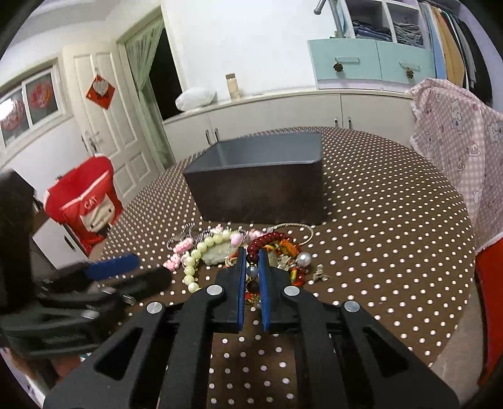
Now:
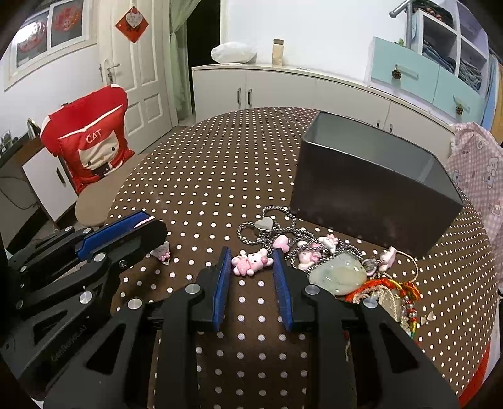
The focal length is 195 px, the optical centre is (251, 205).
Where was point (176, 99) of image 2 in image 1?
[159, 153]
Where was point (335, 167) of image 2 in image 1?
[202, 181]
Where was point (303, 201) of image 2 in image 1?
[204, 210]
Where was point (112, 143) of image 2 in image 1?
[107, 206]
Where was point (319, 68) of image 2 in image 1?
[274, 88]
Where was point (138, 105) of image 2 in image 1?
[125, 166]
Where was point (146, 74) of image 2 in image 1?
[125, 136]
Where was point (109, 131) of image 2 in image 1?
[102, 196]
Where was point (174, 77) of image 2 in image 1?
[151, 133]
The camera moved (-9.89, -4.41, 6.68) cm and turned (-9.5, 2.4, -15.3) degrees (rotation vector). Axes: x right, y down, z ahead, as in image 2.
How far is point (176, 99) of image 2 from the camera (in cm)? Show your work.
In image 1: (159, 153)
Lens distortion: too large to triangulate
Depth by eye: about 194.7 cm
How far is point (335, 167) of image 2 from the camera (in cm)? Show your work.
In image 1: (202, 181)
Lens distortion: too large to triangulate
Depth by eye: about 11.6 cm
